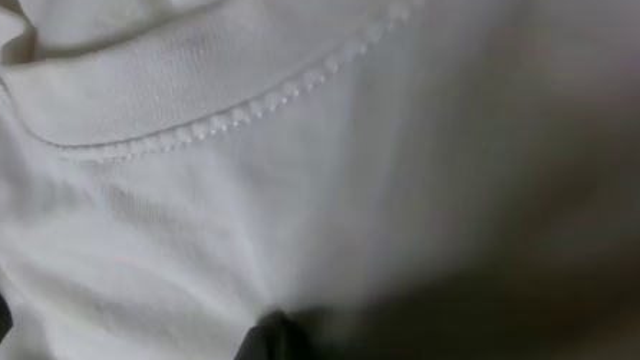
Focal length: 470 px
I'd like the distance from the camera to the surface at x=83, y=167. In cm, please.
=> 15.1
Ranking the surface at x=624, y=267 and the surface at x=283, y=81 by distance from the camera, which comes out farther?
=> surface at x=283, y=81
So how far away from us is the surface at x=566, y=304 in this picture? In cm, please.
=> 9.9
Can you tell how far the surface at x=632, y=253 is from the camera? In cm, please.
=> 9.4
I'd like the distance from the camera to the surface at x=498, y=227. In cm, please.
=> 10.2
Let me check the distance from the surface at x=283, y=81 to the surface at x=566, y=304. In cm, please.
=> 8.1
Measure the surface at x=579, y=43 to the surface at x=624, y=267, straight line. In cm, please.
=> 4.4
